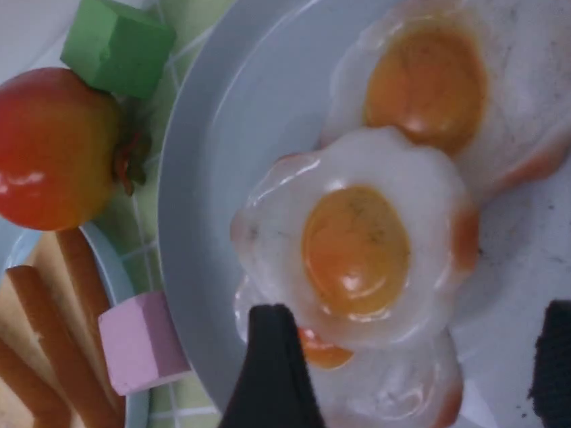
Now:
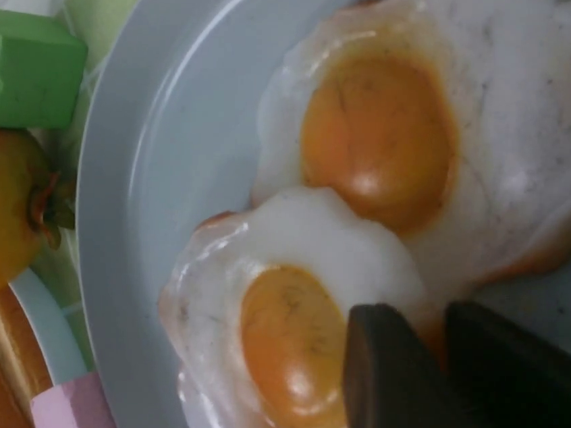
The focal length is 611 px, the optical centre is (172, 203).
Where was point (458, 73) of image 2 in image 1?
[490, 42]
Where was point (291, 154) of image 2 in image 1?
[356, 106]
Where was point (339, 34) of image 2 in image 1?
[403, 17]
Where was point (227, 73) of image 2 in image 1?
[305, 49]
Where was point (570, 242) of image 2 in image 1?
[561, 153]
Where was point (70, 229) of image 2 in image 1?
[140, 181]
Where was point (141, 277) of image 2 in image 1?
[207, 217]
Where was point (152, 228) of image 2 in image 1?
[222, 177]
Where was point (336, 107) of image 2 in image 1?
[398, 66]
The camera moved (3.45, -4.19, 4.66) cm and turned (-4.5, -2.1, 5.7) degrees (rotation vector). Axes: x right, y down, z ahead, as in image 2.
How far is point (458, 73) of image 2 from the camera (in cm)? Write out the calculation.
In image 1: (490, 42)
Lens distortion: small
With the camera's turn undone = (490, 42) rotated by (4.5, 2.1, -5.7) degrees = (507, -48)
Shift in y = -48 − 73 = -121 px
Pixels from centre = -48 − 203 = -251 px
Depth = (focal length × move down − pixels from centre × move ahead) ÷ shift = (611 × (-4.19) − (-251) × 4.66) ÷ (-121) = (-2560.09 − (-1169.66)) ÷ (-121) = -1390.43 ÷ (-121) = 11.5 cm
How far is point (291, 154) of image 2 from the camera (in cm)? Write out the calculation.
In image 1: (356, 106)
Lens distortion: small
With the camera's turn undone = (356, 106) rotated by (4.5, 2.1, -5.7) degrees = (371, 35)
Shift in y = 35 − 154 = -119 px
Pixels from centre = 35 − 203 = -168 px
Depth = (focal length × move down − pixels from centre × move ahead) ÷ shift = (611 × (-4.19) − (-168) × 4.66) ÷ (-119) = (-2560.09 − (-782.88)) ÷ (-119) = -1777.21 ÷ (-119) = 14.9 cm
